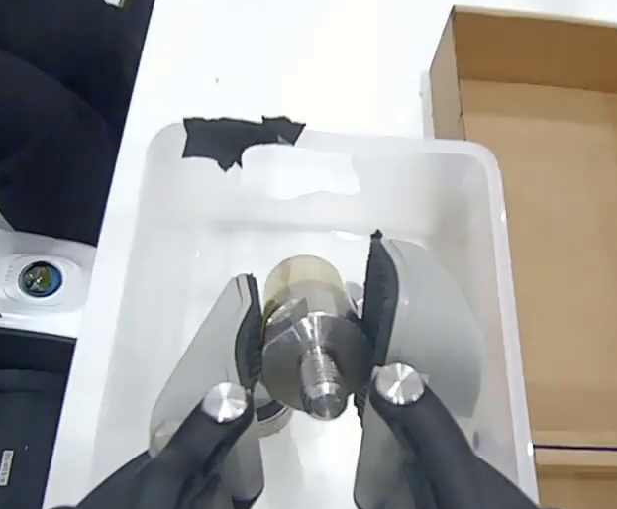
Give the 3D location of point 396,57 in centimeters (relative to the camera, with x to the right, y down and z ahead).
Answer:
(7.7, -17.8, 43.1)

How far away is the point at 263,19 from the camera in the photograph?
17.45 inches

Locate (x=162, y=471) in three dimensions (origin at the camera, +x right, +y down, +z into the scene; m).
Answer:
(-0.024, 0.035, 0.075)

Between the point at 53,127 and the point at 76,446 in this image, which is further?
the point at 53,127

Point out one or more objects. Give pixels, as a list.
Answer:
- grey metal threaded fitting (306,358)
- clear plastic bin (494,251)

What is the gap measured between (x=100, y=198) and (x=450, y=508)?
60.9cm

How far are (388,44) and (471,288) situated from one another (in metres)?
0.272

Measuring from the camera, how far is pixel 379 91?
0.414 meters

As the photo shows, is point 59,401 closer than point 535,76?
No

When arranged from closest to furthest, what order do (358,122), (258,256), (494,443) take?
(494,443)
(258,256)
(358,122)

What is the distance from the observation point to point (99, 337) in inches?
12.34

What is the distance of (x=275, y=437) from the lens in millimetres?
293

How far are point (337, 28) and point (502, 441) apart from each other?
1.248ft

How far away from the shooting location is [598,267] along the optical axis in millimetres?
345

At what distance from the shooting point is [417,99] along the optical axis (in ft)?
1.350

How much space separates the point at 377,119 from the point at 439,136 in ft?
0.188

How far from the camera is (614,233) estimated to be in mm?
358

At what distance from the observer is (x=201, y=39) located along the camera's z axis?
0.431 m
